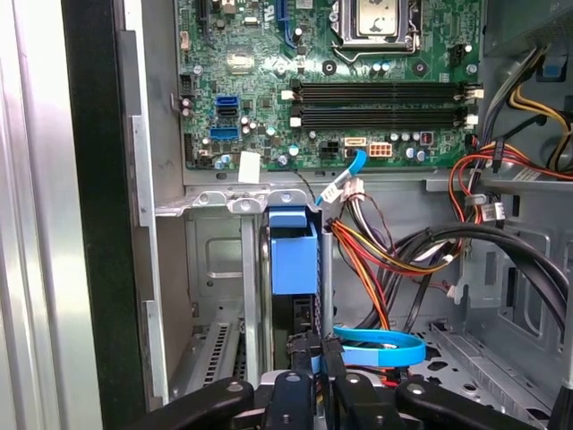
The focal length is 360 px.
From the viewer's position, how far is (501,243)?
235 millimetres

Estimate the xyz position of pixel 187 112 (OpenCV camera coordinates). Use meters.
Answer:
(-0.079, -0.085, 0.282)

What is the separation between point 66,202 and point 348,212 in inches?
9.91

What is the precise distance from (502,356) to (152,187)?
291 millimetres

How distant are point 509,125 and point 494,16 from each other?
0.303 feet

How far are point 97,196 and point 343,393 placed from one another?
0.116 metres

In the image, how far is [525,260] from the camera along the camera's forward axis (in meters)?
0.225

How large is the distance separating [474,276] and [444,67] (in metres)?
0.174

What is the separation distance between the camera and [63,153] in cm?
30.9

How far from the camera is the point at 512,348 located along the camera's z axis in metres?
0.268

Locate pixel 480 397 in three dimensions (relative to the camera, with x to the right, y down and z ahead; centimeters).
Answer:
(12.9, 11.9, 23.4)

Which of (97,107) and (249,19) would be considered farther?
(249,19)

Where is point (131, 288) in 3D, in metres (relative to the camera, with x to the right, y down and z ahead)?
(-0.064, 0.028, 0.146)

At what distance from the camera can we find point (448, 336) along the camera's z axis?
0.325 meters

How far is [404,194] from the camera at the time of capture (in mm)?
321

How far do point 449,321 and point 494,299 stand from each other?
7.2 centimetres

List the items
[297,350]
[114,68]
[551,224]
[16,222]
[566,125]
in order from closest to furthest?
[114,68], [297,350], [551,224], [566,125], [16,222]

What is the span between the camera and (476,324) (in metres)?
0.316

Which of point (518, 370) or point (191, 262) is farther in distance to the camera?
point (191, 262)

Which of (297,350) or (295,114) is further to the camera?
(295,114)

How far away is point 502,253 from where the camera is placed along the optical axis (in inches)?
10.76

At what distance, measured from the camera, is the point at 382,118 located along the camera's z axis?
29.5cm

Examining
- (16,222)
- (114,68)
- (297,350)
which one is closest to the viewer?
(114,68)
